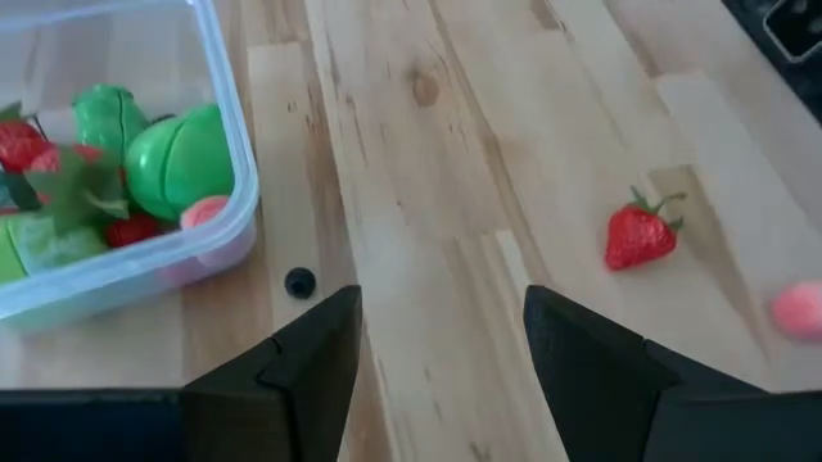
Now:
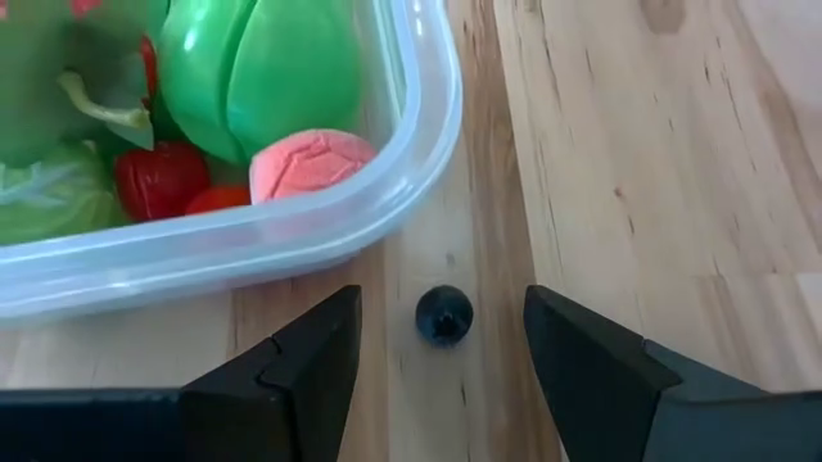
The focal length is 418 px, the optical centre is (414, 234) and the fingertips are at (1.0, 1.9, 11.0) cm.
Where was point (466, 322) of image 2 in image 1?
[312, 285]
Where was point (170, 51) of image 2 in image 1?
[133, 168]
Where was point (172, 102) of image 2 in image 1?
[136, 194]
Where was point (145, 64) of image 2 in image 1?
[120, 175]
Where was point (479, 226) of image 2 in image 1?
[321, 236]
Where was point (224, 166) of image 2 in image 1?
[166, 221]
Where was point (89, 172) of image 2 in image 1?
[95, 234]
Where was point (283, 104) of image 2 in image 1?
[194, 185]
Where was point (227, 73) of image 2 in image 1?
[164, 175]
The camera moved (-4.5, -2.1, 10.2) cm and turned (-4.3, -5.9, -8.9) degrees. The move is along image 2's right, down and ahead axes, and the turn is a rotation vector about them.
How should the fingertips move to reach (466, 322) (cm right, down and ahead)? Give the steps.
Match in image 1: (312, 285)
Lens distortion: small
Corrected for the turn = (312, 285) rotated by (4.3, 5.9, 8.9) degrees = (353, 240)
Parallax in x = 353 - 466 = -113 px
Pixels from centre = 353 - 414 = -61 px
Depth = (focal length * move right - pixels from centre * move ahead) / parallax = (418 * (-4.5) - (-61) * 10.2) / (-113) = (-1881 - (-622.2)) / (-113) = -1258.8 / (-113) = 11.1 cm
Right of the camera = (x - centre x) * depth / focal length = (466 - 414) * 11.1 / 418 = 1.4 cm
Down from the camera = (y - centre y) * depth / focal length = (322 - 234) * 11.1 / 418 = 2.3 cm
Offset = (right, down, depth) - fingertips = (1.4, 2.3, 11.1) - (1.0, 1.9, 11.0) = (0.4, 0.4, 0.1) cm
Between the fingers? yes
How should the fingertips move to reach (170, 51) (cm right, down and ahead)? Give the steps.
Match in image 1: (133, 168)
Lens distortion: small
Corrected for the turn = (133, 168) rotated by (4.3, 5.9, 8.9) degrees = (202, 102)
Parallax in y = 102 - 51 = 51 px
Pixels from centre = 102 - 234 = -132 px
Depth = (focal length * move down - pixels from centre * move ahead) / parallax = (418 * (-2.1) - (-132) * 10.2) / 51 = (-877.8 - (-1346.4)) / 51 = 468.6 / 51 = 9.2 cm
Right of the camera = (x - centre x) * depth / focal length = (170 - 414) * 9.2 / 418 = -5.4 cm
Down from the camera = (y - centre y) * depth / focal length = (51 - 234) * 9.2 / 418 = -4.0 cm
Offset = (right, down, depth) - fingertips = (-5.4, -4.0, 9.2) - (1.0, 1.9, 11.0) = (-6.4, -5.9, -1.8) cm
Between the fingers? no
